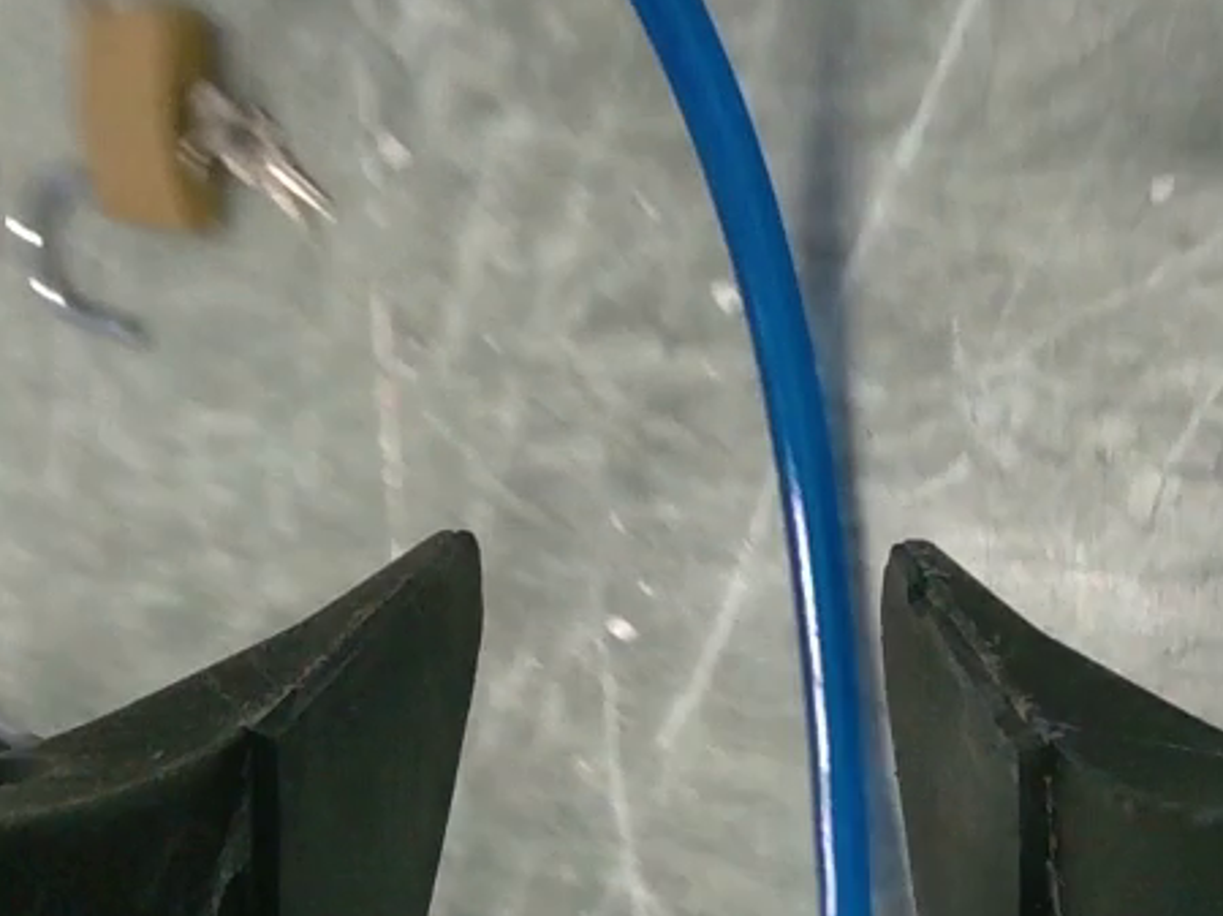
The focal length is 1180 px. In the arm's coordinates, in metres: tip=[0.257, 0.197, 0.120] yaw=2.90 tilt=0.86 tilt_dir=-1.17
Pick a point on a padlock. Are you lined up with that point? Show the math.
Padlock: pixel (150, 44)
Spot straight below the gripper: (1014, 408)
Offset right in the image ≈ -0.260 m
Offset up in the image ≈ 0.081 m
Image right, in the arm's axes = (cos(yaw), sin(yaw)) = (cos(2.90), sin(2.90)) = (-0.971, 0.239)
Image up, in the arm's axes = (-sin(yaw), cos(yaw)) = (-0.239, -0.971)
Move = offset right × image right + offset up × image up = -0.260 × (-0.971, 0.239) + 0.081 × (-0.239, -0.971) = (0.233, -0.141) m
New position = tip + move = (0.257, 0.197) + (0.233, -0.141) = (0.490, 0.056) m
Length of the move = √(0.233² + (-0.141)²) = 0.272 m
Lined up (within 0.02 m)? 0.272 ≥ 0.02, so no
